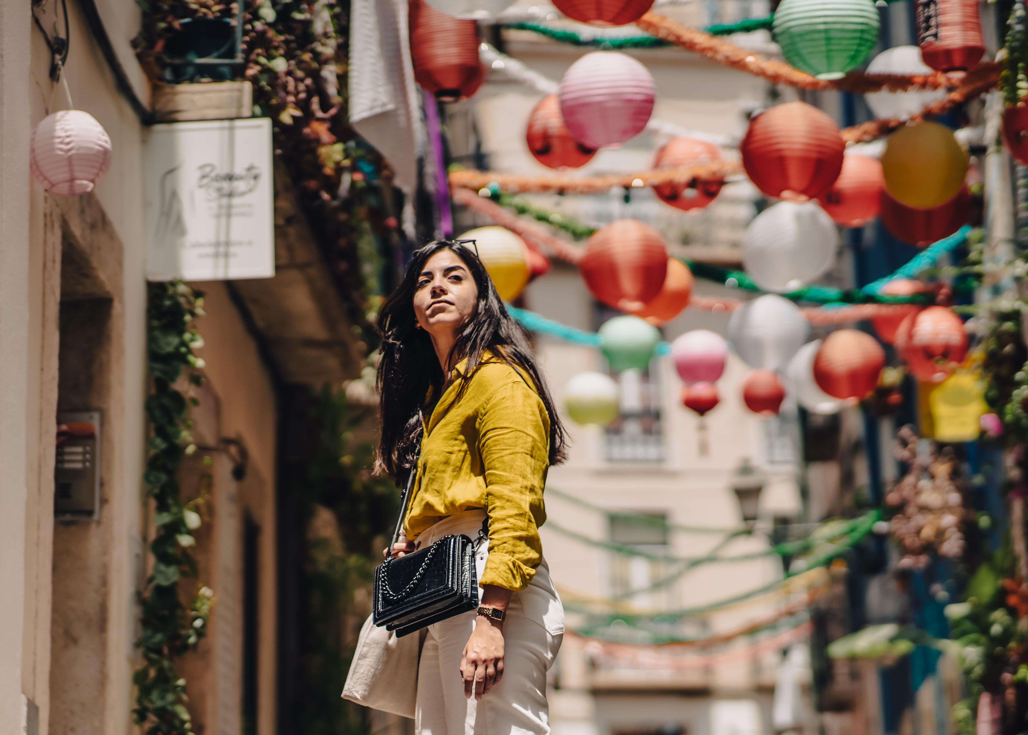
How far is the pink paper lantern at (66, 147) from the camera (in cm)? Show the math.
Opposite edges: (72, 109), (72, 195)
Real size ≈ 26.3 cm
Size in the image = 195 - 109 = 86 px
Focal length ≈ 1570 px
Distance from the camera = focal length · real size / size in the image = 1570 · 26.3 / 86 = 480.1 cm
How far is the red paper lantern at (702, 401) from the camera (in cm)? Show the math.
Opposite edges: (681, 398), (719, 398)
Real size ≈ 28.5 cm
Size in the image = 719 - 681 = 38 px
Distance from the camera = focal length · real size / size in the image = 1570 · 28.5 / 38 = 1177.5 cm
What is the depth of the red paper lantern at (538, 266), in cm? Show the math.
Opposite edges: (532, 246), (532, 281)
Real size ≈ 24.4 cm
Size in the image = 281 - 246 = 35 px
Distance from the camera = focal length · real size / size in the image = 1570 · 24.4 / 35 = 1094.5 cm
